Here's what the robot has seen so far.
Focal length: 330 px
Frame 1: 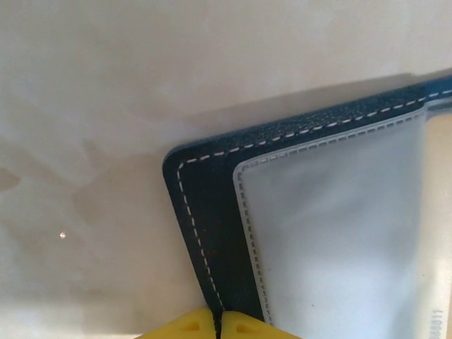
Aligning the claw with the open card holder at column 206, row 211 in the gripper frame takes 0.3 cm to the left and 3.7 cm up.
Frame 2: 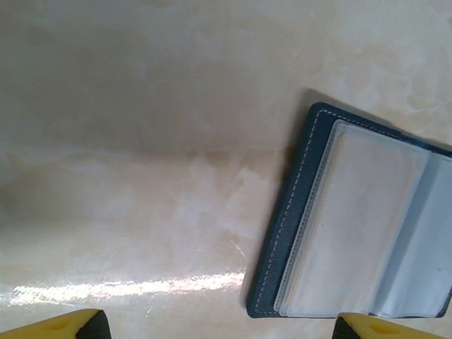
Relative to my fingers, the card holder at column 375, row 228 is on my right.
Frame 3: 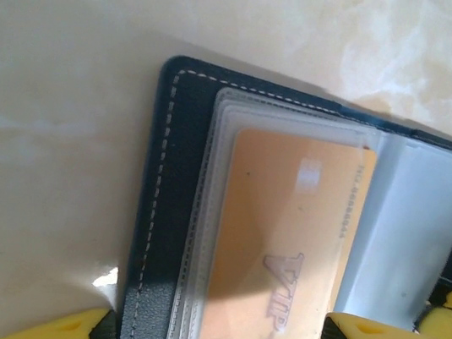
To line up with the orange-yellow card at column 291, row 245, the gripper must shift right.
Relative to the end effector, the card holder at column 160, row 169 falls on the left.
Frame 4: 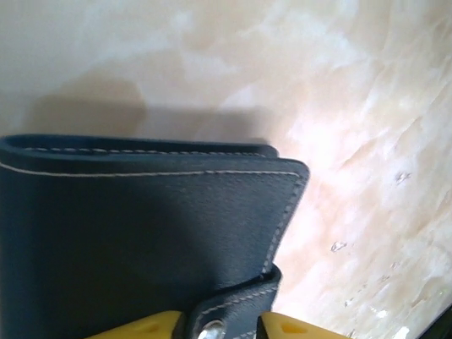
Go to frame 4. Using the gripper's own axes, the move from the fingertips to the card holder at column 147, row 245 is 1.6 cm to the left, 3.2 cm up and 0.7 cm back.
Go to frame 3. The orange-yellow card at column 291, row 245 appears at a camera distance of 10.2 cm.
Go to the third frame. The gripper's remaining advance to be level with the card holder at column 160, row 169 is 0.8 cm.
